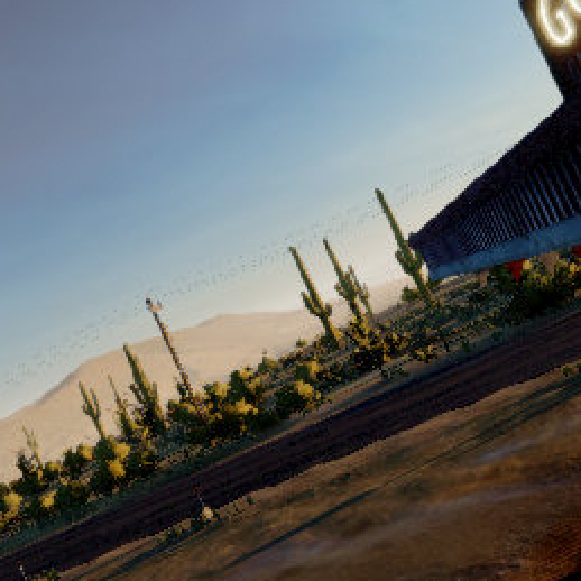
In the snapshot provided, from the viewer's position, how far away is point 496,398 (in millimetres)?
20117

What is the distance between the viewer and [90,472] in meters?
55.3

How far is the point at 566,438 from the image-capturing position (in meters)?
14.8

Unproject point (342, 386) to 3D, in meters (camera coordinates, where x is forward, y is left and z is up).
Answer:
(37.61, -2.38, -5.10)

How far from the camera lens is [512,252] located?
700 cm

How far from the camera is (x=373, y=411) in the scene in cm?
2601

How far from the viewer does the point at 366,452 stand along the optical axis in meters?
20.2

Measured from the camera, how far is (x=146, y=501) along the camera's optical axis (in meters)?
28.0

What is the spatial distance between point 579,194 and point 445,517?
949 centimetres

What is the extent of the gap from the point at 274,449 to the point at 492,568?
17046 mm

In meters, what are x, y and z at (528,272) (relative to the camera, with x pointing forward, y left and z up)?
(43.70, -12.91, 0.74)

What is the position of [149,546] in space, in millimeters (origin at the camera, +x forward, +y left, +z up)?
(19945, 4174, -7494)

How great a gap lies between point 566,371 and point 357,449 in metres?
5.68

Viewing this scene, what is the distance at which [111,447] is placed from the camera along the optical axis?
50623 mm

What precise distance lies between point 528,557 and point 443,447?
7155 mm

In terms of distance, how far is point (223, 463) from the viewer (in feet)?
96.4

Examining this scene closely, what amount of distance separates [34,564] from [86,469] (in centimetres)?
3781
